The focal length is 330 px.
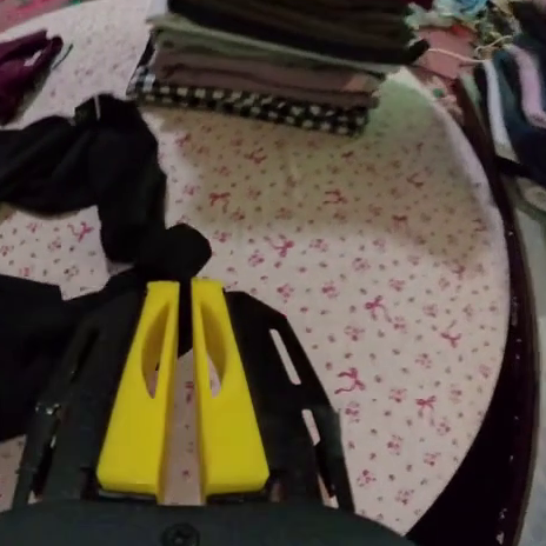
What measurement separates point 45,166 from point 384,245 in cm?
47.9

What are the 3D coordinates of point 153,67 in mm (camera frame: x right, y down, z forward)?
(-166, -324, 437)

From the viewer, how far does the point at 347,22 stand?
1.241 ft

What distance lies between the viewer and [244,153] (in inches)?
18.61

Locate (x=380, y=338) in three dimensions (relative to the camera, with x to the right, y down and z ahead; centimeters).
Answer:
(12.7, 7.3, 38.0)

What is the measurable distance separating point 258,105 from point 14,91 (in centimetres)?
45.7

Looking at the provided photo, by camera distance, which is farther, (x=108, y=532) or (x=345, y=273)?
(x=345, y=273)

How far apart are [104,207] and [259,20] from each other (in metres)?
0.328

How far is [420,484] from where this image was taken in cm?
31.4

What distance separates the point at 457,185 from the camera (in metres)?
0.532

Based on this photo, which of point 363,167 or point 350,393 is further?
point 363,167

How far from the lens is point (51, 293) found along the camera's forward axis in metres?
0.321

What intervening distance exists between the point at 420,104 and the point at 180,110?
0.492 meters

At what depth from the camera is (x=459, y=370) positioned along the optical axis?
1.255 feet

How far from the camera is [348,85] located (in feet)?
1.511

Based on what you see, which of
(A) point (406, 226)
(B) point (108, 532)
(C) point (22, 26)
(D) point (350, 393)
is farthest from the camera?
(C) point (22, 26)

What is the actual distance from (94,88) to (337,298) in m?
0.562

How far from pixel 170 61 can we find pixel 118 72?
200 millimetres

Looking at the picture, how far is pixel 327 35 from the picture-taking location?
0.398 metres

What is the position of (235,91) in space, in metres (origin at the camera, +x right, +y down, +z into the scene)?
(-0.045, -0.286, 0.481)

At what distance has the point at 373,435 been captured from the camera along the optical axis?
0.330 m

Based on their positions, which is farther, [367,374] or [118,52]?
[118,52]

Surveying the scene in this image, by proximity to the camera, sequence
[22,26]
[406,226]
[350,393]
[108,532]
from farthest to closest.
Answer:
[22,26], [406,226], [350,393], [108,532]
